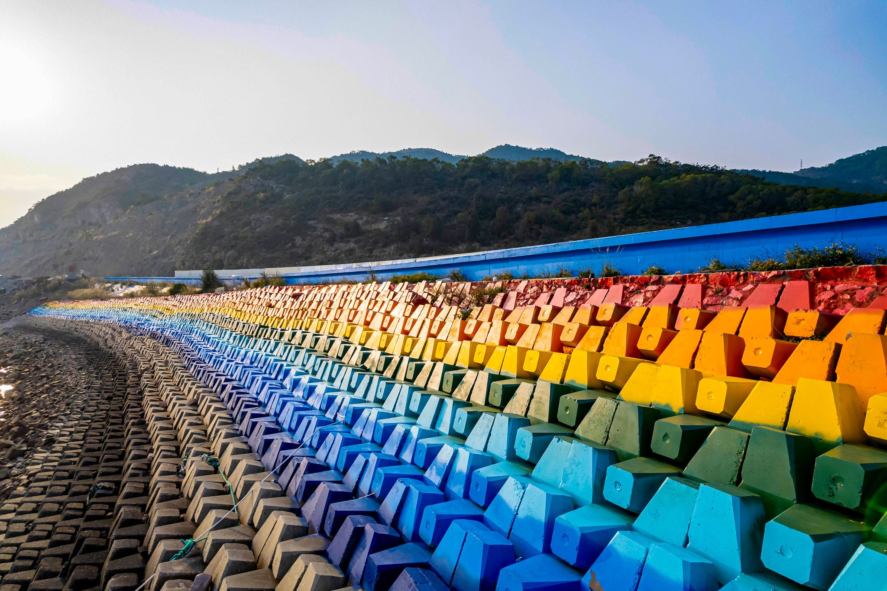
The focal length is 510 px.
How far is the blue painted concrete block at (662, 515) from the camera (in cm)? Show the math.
Opposite edges: (678, 476), (660, 540)
Real size ≈ 29.9 cm
Apparent size = √((678 − 660)² + (540 − 476)²) = 66 px
Depth = focal length × real size / apparent size = 510 × 29.9 / 66 = 231.0 cm
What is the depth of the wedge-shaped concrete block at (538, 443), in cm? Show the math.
Opposite edges: (518, 456), (559, 424)
Real size ≈ 33.1 cm
Apparent size = √((559 − 518)² + (456 − 424)²) = 52 px
Depth = focal length × real size / apparent size = 510 × 33.1 / 52 = 324.6 cm
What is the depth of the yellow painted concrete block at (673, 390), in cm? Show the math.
Opposite edges: (653, 390), (697, 390)
Real size ≈ 25.0 cm
Apparent size = 697 − 653 = 44 px
Depth = focal length × real size / apparent size = 510 × 25.0 / 44 = 289.8 cm
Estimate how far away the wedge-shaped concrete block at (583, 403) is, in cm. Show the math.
Opposite edges: (559, 422), (601, 390)
Real size ≈ 34.8 cm
Apparent size = √((601 − 559)² + (422 − 390)²) = 53 px
Depth = focal length × real size / apparent size = 510 × 34.8 / 53 = 334.9 cm
